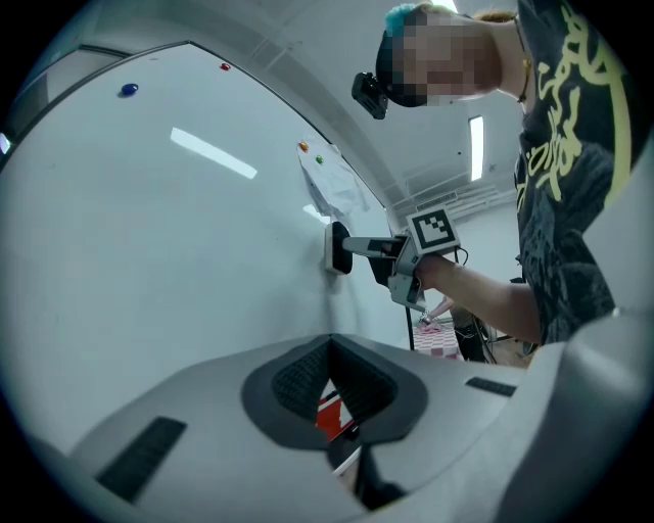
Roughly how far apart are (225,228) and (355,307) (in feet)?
0.986

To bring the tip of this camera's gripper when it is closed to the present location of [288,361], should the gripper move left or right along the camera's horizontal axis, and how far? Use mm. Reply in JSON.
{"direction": "left", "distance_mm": 29}

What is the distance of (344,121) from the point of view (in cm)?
212.8

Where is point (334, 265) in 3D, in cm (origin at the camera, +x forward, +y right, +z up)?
(28.6, 0.9, -0.8)

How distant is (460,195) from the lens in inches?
117.76

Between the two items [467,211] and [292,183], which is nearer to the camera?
[292,183]

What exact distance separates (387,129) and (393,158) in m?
0.677

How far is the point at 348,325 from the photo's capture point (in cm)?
31.0

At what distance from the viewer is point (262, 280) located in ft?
0.637

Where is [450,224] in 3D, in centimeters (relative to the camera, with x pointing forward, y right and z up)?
(18.9, 17.6, 5.3)

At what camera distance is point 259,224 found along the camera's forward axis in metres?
0.213

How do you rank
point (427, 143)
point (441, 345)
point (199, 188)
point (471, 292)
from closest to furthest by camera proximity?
point (199, 188) → point (471, 292) → point (441, 345) → point (427, 143)

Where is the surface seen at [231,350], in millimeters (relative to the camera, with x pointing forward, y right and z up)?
(138, -108, -99)

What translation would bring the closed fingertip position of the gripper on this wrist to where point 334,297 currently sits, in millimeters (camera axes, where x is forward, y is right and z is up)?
(191, 1, -21)

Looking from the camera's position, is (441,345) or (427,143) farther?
(427,143)

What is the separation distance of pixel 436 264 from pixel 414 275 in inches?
1.58

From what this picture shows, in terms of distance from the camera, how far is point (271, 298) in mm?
197

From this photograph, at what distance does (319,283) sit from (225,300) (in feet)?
0.527

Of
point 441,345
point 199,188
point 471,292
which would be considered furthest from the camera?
point 441,345

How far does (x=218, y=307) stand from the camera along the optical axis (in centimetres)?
14.2

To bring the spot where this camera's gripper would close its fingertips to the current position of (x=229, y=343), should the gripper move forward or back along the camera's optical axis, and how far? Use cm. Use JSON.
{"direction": "forward", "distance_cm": 2.9}

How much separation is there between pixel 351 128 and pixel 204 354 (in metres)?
3.305

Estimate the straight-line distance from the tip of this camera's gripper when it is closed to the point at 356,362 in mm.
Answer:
35

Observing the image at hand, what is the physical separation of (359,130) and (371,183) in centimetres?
105.4

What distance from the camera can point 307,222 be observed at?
300mm

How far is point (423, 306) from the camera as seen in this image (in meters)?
0.230

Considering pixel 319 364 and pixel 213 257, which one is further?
pixel 213 257
